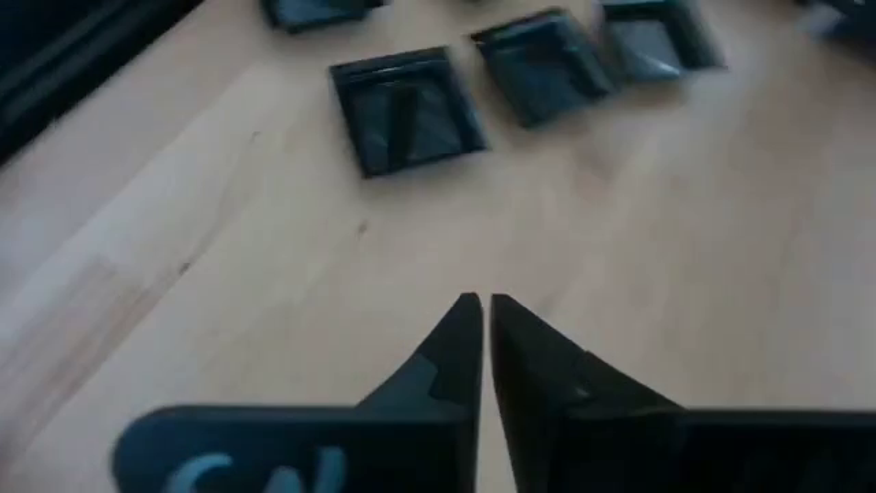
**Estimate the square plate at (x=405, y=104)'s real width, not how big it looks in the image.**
Approx. 0.060 m

